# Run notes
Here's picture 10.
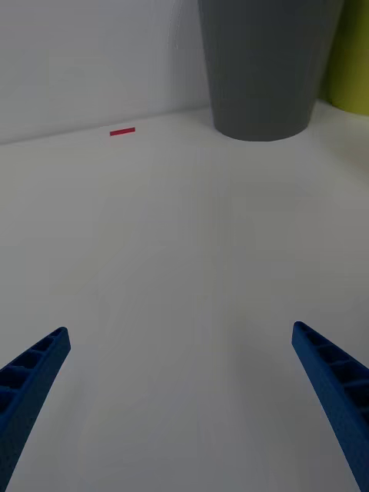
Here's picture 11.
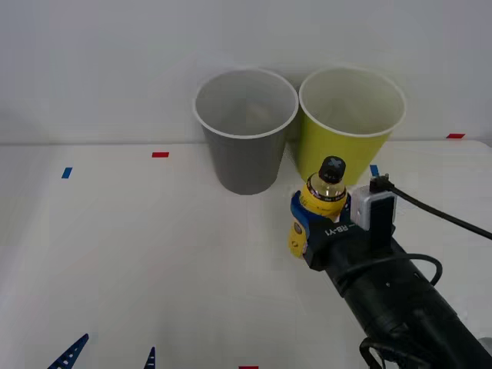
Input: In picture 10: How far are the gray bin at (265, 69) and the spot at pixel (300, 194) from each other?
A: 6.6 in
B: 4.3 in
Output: A: 6.6 in
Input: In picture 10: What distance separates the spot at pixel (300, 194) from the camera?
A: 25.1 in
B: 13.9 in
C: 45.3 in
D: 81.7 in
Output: B: 13.9 in
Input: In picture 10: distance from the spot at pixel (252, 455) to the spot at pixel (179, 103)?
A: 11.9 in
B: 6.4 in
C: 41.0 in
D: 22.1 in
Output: D: 22.1 in
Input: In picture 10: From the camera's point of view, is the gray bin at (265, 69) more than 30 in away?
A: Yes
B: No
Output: B: No
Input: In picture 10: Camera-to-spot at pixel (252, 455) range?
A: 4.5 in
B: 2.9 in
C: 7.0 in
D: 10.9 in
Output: C: 7.0 in
